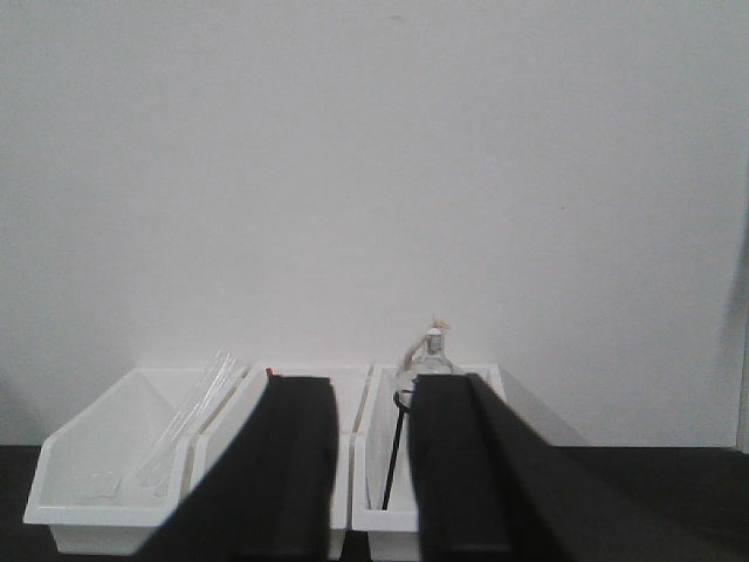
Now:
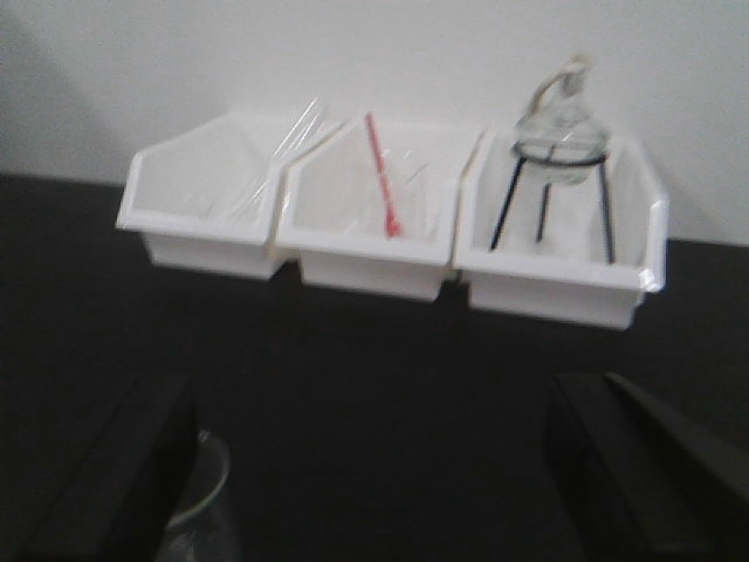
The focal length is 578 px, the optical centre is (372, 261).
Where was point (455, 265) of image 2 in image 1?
[353, 527]
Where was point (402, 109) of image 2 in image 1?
[298, 353]
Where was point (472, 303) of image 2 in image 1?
[373, 557]
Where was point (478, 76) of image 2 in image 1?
[360, 322]
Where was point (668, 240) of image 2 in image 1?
hidden
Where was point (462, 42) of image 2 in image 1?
[344, 297]
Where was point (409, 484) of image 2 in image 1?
out of view
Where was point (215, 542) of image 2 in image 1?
out of view
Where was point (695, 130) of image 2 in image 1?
[544, 353]
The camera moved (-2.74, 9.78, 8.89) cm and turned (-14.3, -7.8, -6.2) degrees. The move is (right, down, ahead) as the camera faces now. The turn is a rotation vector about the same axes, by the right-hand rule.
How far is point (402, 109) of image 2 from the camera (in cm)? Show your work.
In image 1: (298, 353)
Lens distortion: small
Without the rotation = (298, 353) rotated by (14.3, 7.8, 6.2) degrees = (376, 204)
Shift in y = 204 - 109 = 95 px
Pixels from centre = 204 - 261 = -57 px
Depth = (focal length * move down - pixels from centre * move ahead) / shift = (578 * 9.78 - (-57) * 8.89) / 95 = (5652.84 - (-506.73)) / 95 = 6159.57 / 95 = 64.8 cm
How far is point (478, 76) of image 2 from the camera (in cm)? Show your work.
In image 1: (360, 322)
Lens distortion: small
Without the rotation = (360, 322) rotated by (14.3, 7.8, 6.2) degrees = (441, 180)
Shift in y = 180 - 76 = 104 px
Pixels from centre = 180 - 261 = -81 px
Depth = (focal length * move down - pixels from centre * move ahead) / shift = (578 * 9.78 - (-81) * 8.89) / 104 = (5652.84 - (-720.09)) / 104 = 6372.93 / 104 = 61.3 cm
